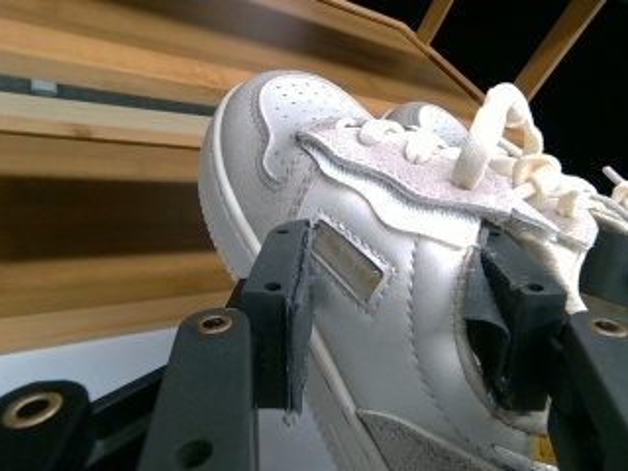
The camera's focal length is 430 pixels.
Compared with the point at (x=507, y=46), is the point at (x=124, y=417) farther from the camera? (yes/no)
No
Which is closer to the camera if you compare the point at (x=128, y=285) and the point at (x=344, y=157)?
point at (x=344, y=157)
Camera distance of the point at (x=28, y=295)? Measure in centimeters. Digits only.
28.7
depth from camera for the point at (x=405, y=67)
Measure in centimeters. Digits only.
34.4
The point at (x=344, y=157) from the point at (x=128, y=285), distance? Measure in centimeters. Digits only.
26.4
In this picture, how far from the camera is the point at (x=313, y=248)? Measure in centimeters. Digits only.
10.4
